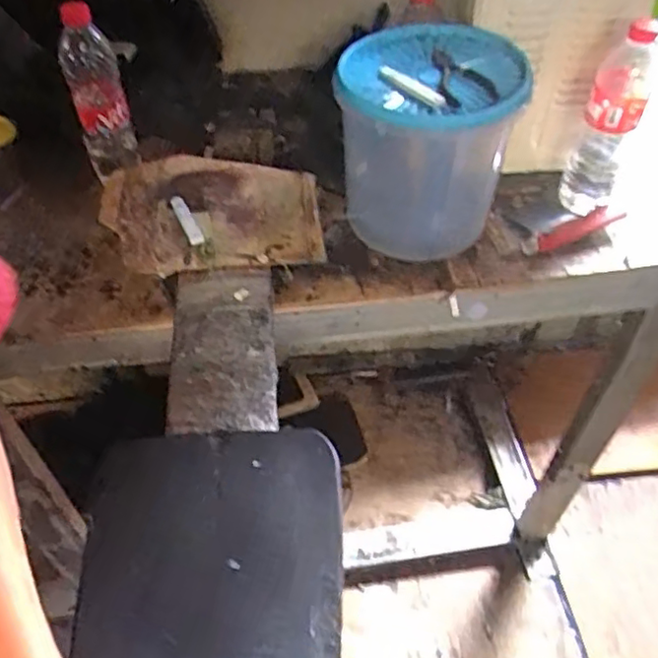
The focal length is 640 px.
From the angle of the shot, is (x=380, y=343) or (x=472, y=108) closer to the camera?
(x=472, y=108)

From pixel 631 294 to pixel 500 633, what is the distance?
0.805 m

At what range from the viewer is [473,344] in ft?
5.321

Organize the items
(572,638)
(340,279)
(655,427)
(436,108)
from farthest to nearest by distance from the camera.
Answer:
(655,427) → (572,638) → (340,279) → (436,108)

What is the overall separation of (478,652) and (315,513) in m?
0.956

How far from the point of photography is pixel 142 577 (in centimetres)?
46.4

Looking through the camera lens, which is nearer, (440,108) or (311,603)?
(311,603)

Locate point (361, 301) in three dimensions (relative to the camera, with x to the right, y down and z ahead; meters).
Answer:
(0.036, -0.030, 0.720)

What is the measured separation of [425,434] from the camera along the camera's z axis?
60.58 inches

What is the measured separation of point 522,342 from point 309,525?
140.1 centimetres

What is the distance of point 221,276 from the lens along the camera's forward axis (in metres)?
0.652

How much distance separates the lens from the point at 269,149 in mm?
868

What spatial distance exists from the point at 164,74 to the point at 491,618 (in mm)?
1167

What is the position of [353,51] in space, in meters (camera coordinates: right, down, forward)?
(0.025, -0.287, 0.661)

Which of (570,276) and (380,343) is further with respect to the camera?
(380,343)

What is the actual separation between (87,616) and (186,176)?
0.481 metres

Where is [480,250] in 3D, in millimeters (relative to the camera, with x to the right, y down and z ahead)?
(178, -92, 754)

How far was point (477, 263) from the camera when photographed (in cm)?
73.7

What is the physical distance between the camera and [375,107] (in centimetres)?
61.2

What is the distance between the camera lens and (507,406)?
1515 mm

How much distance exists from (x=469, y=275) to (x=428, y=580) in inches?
32.60

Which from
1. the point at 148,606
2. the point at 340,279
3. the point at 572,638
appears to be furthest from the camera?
the point at 572,638

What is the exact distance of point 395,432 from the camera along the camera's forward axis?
5.102 ft
